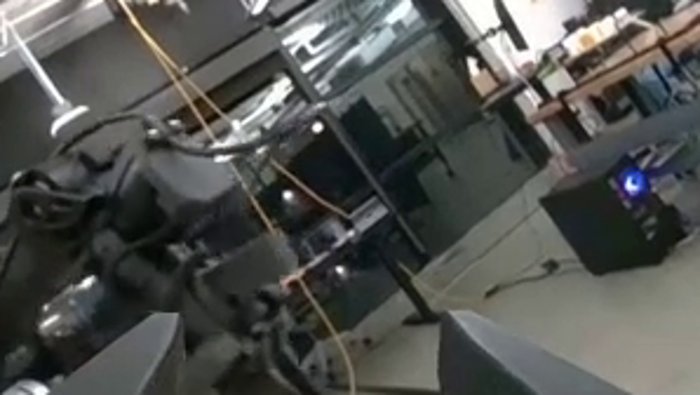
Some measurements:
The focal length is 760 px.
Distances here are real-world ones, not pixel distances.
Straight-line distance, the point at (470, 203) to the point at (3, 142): 288.8 cm.
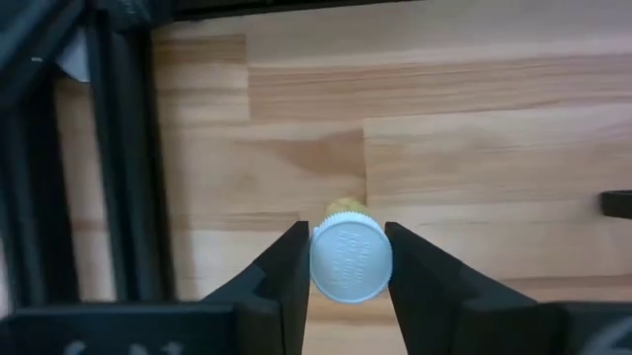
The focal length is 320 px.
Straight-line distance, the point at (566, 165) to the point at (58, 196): 24.8 cm.
